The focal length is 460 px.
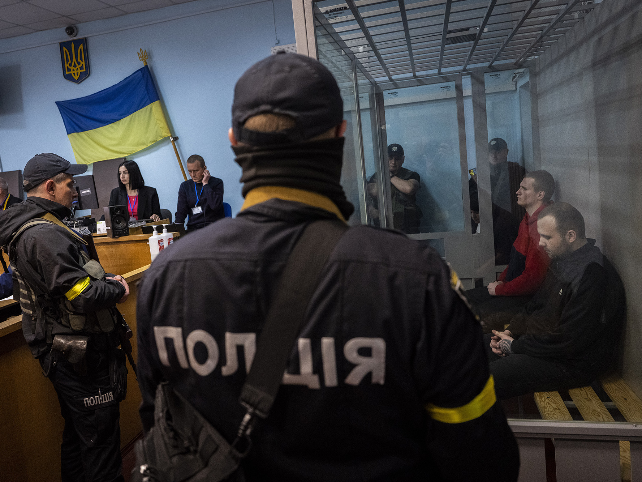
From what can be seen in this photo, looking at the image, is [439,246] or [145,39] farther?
[145,39]

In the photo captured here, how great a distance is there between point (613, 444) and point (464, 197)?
103cm

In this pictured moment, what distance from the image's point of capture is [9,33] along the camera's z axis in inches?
254

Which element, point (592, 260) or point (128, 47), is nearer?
point (592, 260)

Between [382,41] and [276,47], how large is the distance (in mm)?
4041

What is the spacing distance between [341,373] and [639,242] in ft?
4.84

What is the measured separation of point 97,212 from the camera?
604 cm

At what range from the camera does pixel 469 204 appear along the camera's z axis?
1.87 m

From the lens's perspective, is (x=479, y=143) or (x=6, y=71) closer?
(x=479, y=143)

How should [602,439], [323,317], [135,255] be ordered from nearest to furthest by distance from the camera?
[323,317], [602,439], [135,255]

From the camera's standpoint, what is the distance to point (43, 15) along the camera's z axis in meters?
5.87

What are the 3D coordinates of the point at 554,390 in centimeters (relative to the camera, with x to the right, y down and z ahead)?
(90, 58, 177)

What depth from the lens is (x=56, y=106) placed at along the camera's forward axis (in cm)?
654

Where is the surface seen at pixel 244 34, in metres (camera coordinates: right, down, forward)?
(-0.95, -2.55, 5.65)

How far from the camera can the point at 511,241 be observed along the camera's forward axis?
1792 mm

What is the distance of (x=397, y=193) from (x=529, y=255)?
57 centimetres

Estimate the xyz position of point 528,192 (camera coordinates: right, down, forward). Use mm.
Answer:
(784, -185, 1732)

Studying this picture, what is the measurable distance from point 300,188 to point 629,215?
4.82ft

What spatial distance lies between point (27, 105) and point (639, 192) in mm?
7649

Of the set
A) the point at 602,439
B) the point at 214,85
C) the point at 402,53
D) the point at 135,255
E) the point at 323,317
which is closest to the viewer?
the point at 323,317

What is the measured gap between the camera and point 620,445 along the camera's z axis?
1.65 meters

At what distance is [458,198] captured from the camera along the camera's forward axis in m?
1.89

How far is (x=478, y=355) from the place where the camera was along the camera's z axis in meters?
0.71
